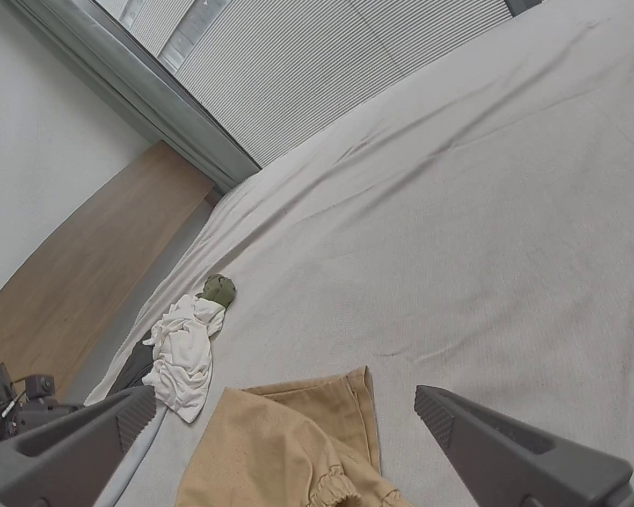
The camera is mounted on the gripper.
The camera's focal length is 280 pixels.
[request] Quick check: how far is the surface at (203, 387) from the surface at (112, 172)? Answer in m. No need to be exact.
[reply] ~1.21 m
[request] Quick check: how far is the surface at (332, 352) from the surface at (246, 24)? Answer in m. No need to be exact.
[reply] ~1.29 m
[request] Quick check: how far is the surface at (390, 65) from the surface at (527, 185)? Answer in m. No need to be exact.
[reply] ~0.97 m
[request] Which of the surface at (190, 152) and the surface at (112, 172) is at the greater distance from the camera?
[reply] The surface at (190, 152)
[request] Is the surface at (203, 387) further back in the scene than the surface at (390, 65)?
[reply] Nope
[request] Which object has the greater depth, the surface at (332, 352) or the surface at (246, 24)?
[reply] The surface at (246, 24)
